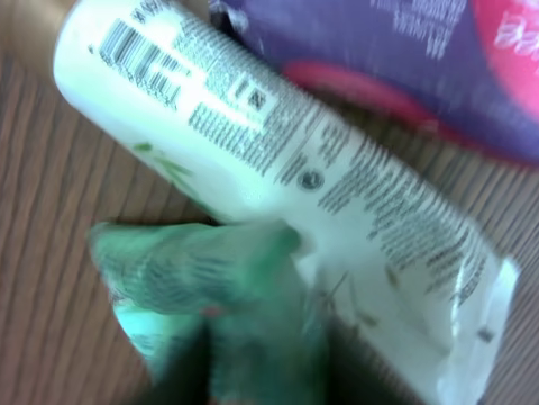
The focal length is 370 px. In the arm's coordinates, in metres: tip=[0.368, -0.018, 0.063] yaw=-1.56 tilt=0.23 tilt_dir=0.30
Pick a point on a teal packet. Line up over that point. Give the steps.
Teal packet: at (197, 276)
Going straight down, the gripper lands at: (266, 334)
Gap right in the image ≈ -0.020 m
Gap up in the image ≈ 0.012 m
Image right, in the arm's axes = (cos(yaw), sin(yaw)) = (cos(-1.56), sin(-1.56)) = (0.011, -1.000)
Image up, in the arm's axes = (-sin(yaw), cos(yaw)) = (1.000, 0.011)
Move = gap right × image right + gap up × image up = -0.020 × (0.011, -1.000) + 0.012 × (1.000, 0.011) = (0.012, 0.020) m
Goal = tip + move = (0.368, -0.018) + (0.012, 0.020) = (0.380, 0.002) m
Length of the move = √(0.012² + 0.020²) = 0.023 m
Lined up before the move (within 0.02 m)? 0.023 ≥ 0.02, so no
